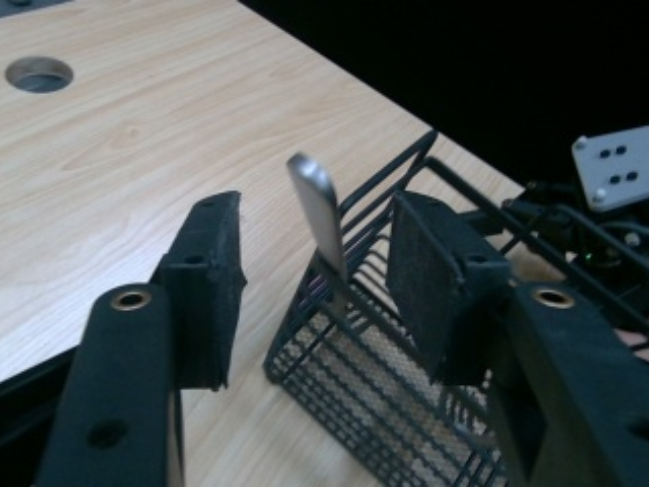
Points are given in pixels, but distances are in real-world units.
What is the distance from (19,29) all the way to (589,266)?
1.577 feet

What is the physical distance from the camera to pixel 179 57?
405mm

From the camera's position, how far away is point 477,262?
3.24 inches

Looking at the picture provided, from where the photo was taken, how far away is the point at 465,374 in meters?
0.089

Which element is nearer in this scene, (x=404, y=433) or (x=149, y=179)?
(x=404, y=433)

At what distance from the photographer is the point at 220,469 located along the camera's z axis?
0.701ft

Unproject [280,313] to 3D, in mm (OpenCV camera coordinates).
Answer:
(-28, 44, 278)

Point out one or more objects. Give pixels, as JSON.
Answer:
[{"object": "upright metal handle", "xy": [315, 218]}]

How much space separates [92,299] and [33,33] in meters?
0.279

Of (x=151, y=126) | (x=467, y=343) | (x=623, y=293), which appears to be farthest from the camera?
(x=151, y=126)

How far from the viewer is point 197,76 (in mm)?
396

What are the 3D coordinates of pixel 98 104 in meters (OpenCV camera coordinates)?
(-0.181, -0.111, 0.338)

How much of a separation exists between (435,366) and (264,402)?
0.172 m

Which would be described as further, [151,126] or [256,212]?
[151,126]

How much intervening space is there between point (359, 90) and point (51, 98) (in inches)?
11.16

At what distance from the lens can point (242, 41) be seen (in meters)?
0.450

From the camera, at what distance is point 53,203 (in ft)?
0.898

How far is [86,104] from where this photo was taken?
0.334 metres
